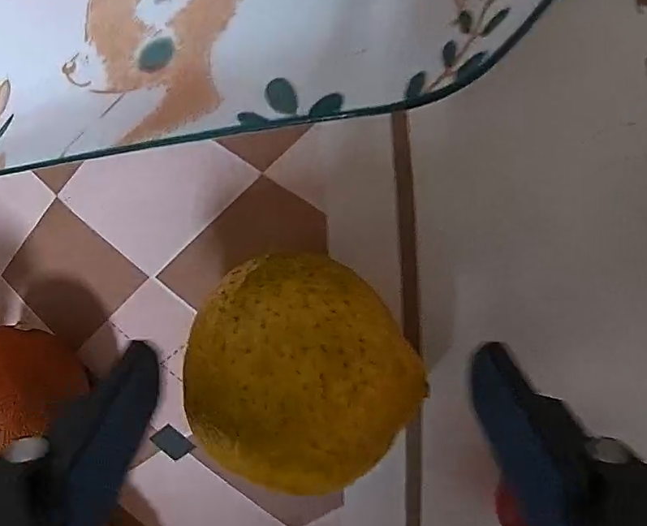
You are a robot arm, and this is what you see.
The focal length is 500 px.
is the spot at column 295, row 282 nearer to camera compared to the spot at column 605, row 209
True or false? True.
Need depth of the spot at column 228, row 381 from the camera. The depth is 9.6 centimeters.
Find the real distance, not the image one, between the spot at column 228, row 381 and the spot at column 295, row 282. Roughly 2.4 centimeters.
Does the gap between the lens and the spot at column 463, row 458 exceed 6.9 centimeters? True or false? True.
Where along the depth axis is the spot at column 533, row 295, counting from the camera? Estimated at 12.9 centimeters.
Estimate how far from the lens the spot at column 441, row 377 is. That's 13.8 centimeters.
